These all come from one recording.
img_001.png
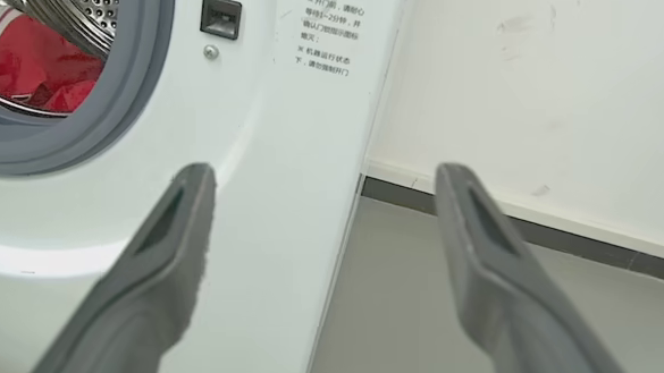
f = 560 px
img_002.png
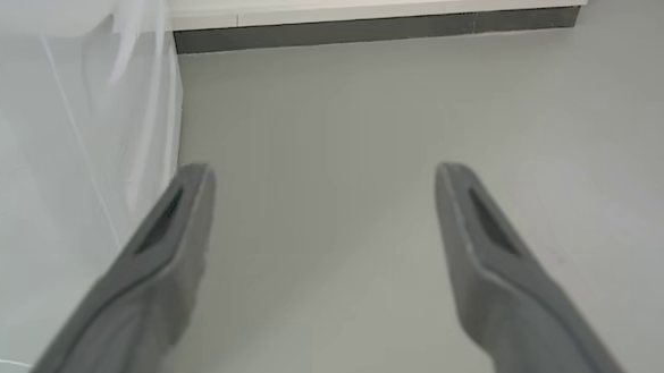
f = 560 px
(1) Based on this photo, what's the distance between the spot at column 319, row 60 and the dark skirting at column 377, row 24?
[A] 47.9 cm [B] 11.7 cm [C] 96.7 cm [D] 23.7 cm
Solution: [B] 11.7 cm
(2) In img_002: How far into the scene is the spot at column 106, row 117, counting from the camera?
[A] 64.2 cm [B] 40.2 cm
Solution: [B] 40.2 cm
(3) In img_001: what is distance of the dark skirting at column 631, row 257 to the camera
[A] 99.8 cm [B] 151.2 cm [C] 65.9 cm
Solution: [A] 99.8 cm
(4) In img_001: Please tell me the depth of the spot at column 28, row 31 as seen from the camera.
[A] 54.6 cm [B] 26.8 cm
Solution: [A] 54.6 cm
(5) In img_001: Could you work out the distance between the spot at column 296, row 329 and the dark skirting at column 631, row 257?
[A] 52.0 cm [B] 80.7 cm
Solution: [B] 80.7 cm
